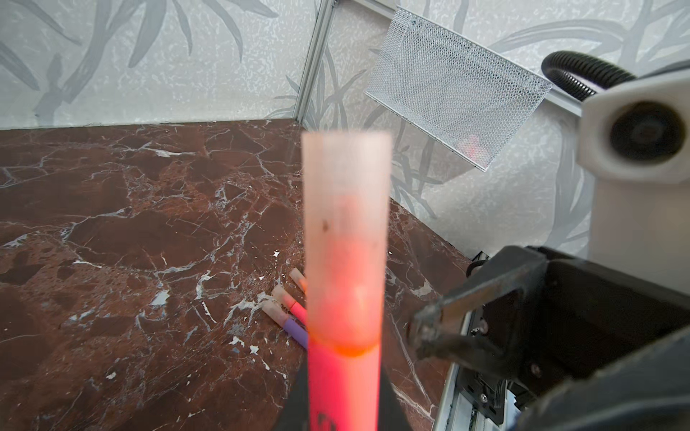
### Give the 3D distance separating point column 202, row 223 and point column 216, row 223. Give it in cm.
around 2.1 centimetres

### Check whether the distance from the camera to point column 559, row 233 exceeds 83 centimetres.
no

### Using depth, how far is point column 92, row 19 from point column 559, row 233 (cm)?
around 100.5 centimetres

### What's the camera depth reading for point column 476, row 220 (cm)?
around 67.0 centimetres

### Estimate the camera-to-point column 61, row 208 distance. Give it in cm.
around 31.7 centimetres

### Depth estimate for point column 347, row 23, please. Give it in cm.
around 70.7 centimetres

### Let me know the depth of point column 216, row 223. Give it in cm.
around 39.6 centimetres

